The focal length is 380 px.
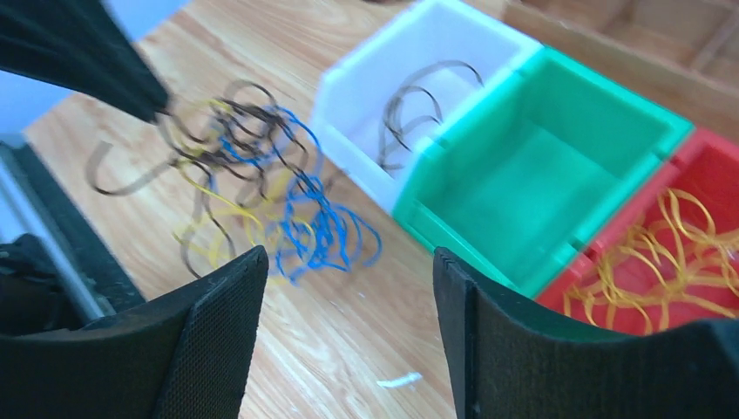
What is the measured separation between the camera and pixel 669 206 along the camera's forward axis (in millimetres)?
293

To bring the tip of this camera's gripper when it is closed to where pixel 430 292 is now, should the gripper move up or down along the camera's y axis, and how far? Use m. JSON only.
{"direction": "down", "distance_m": 0.052}

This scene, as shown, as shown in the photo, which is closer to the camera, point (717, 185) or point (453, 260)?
point (453, 260)

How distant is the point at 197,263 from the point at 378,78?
25.2 centimetres

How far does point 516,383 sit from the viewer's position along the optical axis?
6.8cm

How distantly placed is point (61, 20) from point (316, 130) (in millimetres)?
239

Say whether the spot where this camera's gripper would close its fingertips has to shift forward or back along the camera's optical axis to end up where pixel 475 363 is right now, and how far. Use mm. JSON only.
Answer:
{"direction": "back", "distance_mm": 56}

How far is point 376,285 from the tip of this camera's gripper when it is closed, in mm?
181

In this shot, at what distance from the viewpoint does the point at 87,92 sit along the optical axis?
0.151 meters

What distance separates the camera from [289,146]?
15.76 inches

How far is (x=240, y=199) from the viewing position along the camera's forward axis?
384 mm

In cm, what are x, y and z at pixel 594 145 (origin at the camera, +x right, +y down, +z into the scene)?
(19.7, -5.3, 32.0)

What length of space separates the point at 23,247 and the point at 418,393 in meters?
0.428

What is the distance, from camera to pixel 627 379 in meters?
0.044

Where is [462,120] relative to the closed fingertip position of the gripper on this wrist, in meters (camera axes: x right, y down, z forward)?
(0.079, -0.085, 0.135)

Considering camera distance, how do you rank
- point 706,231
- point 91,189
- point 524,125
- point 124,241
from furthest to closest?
point 91,189, point 124,241, point 524,125, point 706,231

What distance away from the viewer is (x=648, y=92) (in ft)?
1.098

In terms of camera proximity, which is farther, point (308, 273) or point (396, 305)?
point (308, 273)

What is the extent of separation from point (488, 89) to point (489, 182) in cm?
8.6

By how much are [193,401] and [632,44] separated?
18.70 inches

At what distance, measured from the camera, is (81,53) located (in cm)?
12.9

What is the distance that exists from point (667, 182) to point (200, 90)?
47.4cm

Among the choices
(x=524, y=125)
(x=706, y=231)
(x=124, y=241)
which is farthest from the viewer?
(x=124, y=241)

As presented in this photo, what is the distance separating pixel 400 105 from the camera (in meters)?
0.395

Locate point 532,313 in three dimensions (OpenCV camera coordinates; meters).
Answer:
(0.037, 0.023, 0.082)

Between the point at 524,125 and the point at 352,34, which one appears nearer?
the point at 524,125

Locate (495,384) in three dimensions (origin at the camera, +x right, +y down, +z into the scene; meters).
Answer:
(0.027, 0.038, 0.079)
